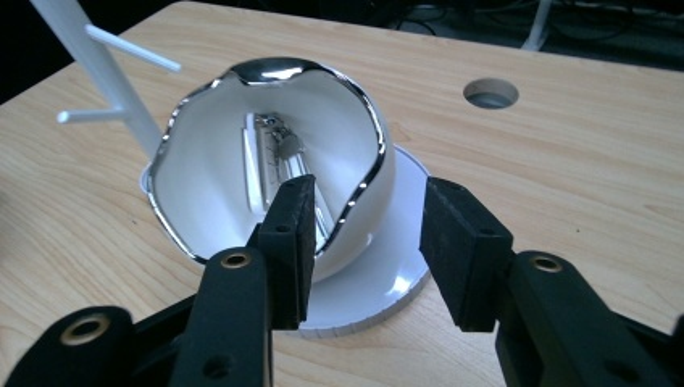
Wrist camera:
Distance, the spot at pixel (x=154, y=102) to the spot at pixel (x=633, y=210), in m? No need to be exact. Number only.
0.46
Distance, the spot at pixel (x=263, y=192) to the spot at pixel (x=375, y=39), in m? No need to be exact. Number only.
0.29
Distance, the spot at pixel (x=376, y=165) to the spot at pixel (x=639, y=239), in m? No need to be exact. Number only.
0.19
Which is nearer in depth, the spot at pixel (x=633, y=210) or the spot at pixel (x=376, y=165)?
spot at pixel (x=376, y=165)
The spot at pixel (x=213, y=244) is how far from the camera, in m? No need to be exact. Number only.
0.21
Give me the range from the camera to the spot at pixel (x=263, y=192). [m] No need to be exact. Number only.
0.22
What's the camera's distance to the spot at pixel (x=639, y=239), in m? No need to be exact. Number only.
0.22
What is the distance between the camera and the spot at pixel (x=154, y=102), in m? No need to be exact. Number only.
0.40
